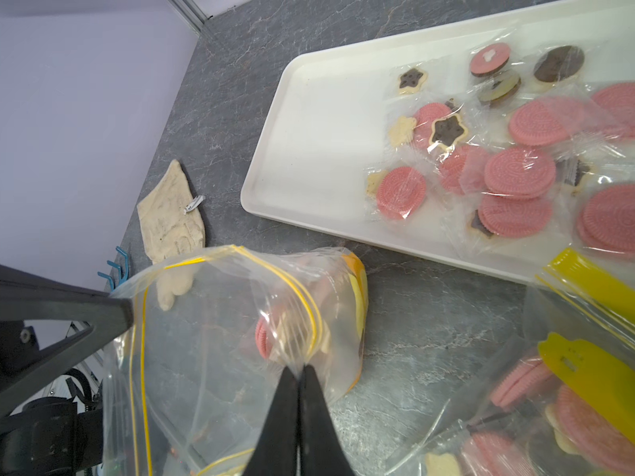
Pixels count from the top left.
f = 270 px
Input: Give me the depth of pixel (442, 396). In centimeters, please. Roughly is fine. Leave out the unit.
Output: 23
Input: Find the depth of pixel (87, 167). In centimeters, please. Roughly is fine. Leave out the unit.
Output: 50
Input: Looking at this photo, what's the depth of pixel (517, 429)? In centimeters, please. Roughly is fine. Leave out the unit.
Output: 19
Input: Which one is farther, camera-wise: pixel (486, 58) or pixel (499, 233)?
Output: pixel (486, 58)
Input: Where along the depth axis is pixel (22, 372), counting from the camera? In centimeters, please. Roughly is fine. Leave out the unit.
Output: 11
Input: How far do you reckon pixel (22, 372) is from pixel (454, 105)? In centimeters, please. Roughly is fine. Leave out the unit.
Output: 36
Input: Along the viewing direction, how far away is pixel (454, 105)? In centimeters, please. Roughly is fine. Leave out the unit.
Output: 27
